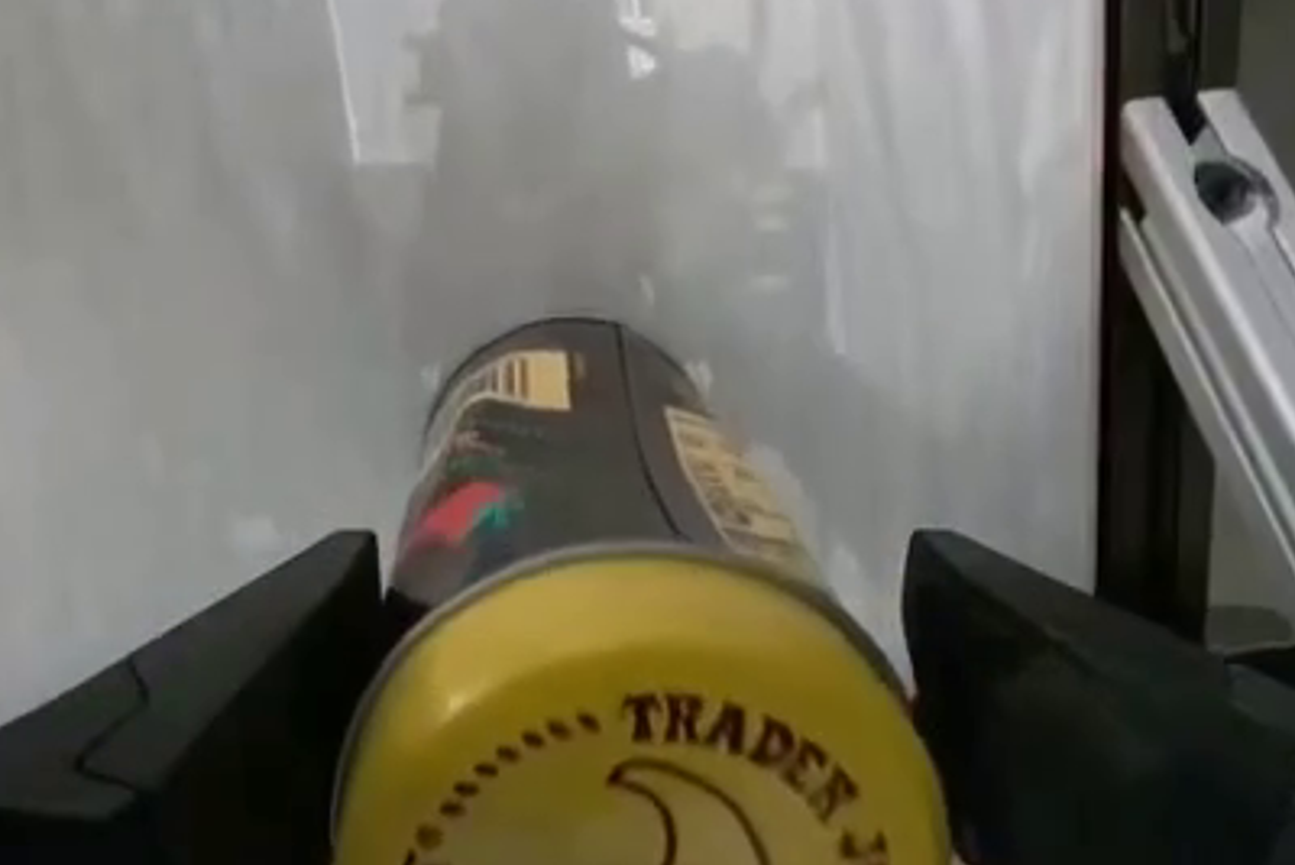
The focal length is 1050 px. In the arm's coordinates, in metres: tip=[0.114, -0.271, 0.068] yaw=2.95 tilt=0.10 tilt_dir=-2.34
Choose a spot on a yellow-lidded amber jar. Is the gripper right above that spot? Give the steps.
Yellow-lidded amber jar: pixel (584, 458)
Where the gripper would land: (654, 583)
Gap right in the image ≈ -0.006 m
Gap up in the image ≈ 0.012 m
Image right, in the arm's axes = (cos(yaw), sin(yaw)) = (cos(2.95), sin(2.95)) = (-0.982, 0.190)
Image up, in the arm's axes = (-sin(yaw), cos(yaw)) = (-0.190, -0.982)
Move = gap right × image right + gap up × image up = -0.006 × (-0.982, 0.190) + 0.012 × (-0.190, -0.982) = (0.004, -0.013) m
Goal = tip + move = (0.114, -0.271) + (0.004, -0.013) = (0.118, -0.284) m
Distance to move = √(0.004² + (-0.013)²) = 0.014 m
Lined up (within 0.02 m)? 0.014 < 0.02, so yes
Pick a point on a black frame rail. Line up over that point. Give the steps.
Black frame rail: pixel (1167, 477)
Where the gripper would land: (654, 583)
Gap right in the image ≈ 0.113 m
Gap up in the image ≈ -0.021 m, after correcting for the viewing angle (in raw pixels, the point is above the landing spot)
Image right, in the arm's axes = (cos(yaw), sin(yaw)) = (cos(2.95), sin(2.95)) = (-0.982, 0.190)
Image up, in the arm's axes = (-sin(yaw), cos(yaw)) = (-0.190, -0.982)
Move = gap right × image right + gap up × image up = 0.113 × (-0.982, 0.190) + (-0.021) × (-0.190, -0.982) = (-0.107, 0.042) m
Goal = tip + move = (0.114, -0.271) + (-0.107, 0.042) = (0.007, -0.229) m
Distance to move = √((-0.107)² + 0.042²) = 0.115 m
Already lined up (within 0.02 m)? 0.115 ≥ 0.02, so no
